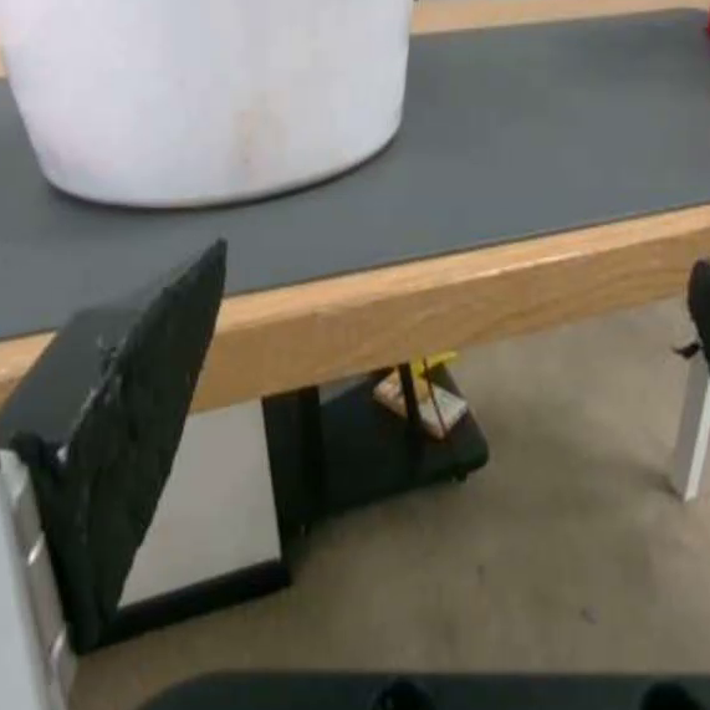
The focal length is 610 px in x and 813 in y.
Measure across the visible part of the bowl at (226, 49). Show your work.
Physical size ~ 18.4 cm
Edge pixels: (2, 59), (408, 41)
Size in the image = sqrt((408 - 2)**2 + (59 - 41)**2) = 406 px
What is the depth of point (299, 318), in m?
0.219
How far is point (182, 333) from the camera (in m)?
0.112
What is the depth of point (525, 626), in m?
1.018
